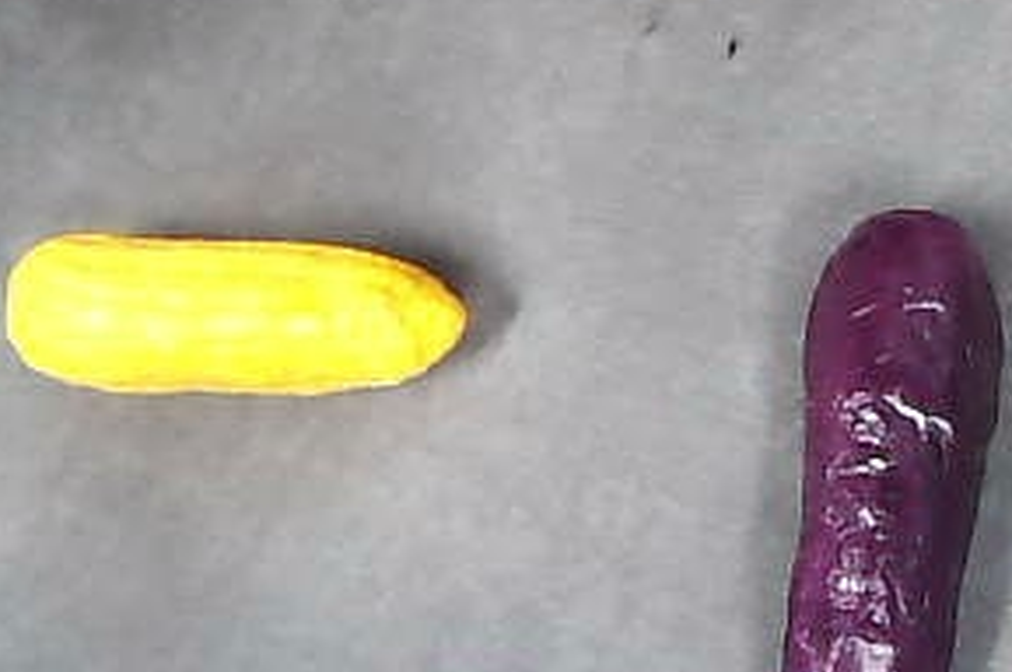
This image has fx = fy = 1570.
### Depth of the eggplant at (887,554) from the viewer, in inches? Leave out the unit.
13.0

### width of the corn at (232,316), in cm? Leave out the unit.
4.0

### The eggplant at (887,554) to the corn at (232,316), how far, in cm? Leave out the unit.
17.4

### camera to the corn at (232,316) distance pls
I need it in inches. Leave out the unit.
15.8

